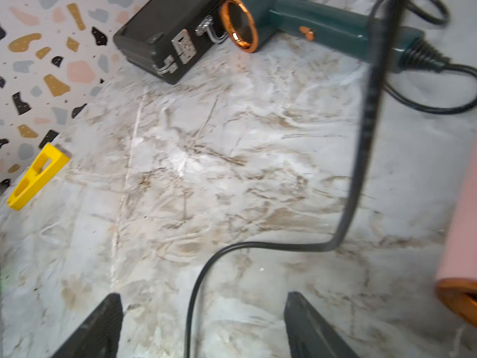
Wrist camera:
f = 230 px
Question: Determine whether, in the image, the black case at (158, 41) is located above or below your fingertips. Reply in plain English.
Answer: The black case at (158, 41) appears above the fingertips in the image.

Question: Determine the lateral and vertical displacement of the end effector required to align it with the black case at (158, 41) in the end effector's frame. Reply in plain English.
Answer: To aim the arm at the black case, jog it 2.8 inches to the left and 3.7 inches up.

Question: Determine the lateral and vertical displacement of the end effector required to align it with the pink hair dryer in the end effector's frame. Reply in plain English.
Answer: To aim the arm at the pink hair dryer, jog it 4.5 inches to the right and 0.1 inches up.

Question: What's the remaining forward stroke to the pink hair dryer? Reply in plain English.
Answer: The approach depth from the fingertips to the pink hair dryer is about 0.3 inches.

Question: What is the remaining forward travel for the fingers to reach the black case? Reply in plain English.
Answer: Along the tool axis, the black case sits beyond the tool tip by 13.3 inches.

